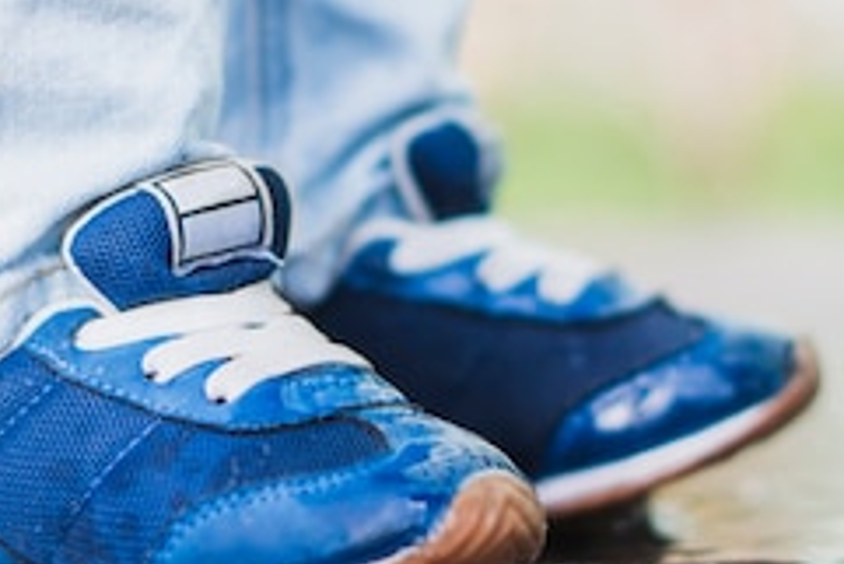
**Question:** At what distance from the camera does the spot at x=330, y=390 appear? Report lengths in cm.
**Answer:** 91.8

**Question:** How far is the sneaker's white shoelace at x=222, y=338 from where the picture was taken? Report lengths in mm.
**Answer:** 930

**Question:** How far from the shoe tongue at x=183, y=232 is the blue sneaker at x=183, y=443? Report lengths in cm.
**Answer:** 5.2

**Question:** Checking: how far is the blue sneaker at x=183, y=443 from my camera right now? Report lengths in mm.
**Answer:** 907

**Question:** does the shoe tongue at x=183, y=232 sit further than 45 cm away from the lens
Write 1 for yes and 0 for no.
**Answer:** 1

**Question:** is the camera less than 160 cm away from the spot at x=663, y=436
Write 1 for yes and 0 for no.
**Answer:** 1

